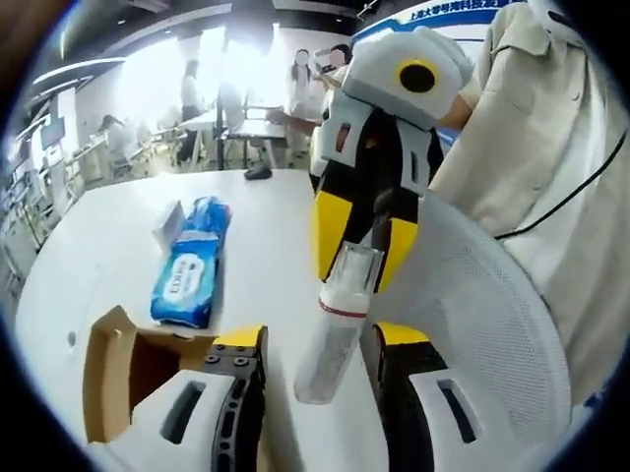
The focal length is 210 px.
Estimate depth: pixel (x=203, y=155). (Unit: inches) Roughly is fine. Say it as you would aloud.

Eighty-four inches.

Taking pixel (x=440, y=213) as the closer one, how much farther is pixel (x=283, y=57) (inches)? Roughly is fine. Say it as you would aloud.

Seventy-one inches.

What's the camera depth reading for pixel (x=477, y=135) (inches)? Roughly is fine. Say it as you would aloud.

Eight inches.

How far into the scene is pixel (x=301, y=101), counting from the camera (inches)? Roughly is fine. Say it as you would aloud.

Ninety-two inches.

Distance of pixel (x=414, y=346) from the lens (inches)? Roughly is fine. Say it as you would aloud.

Three inches.

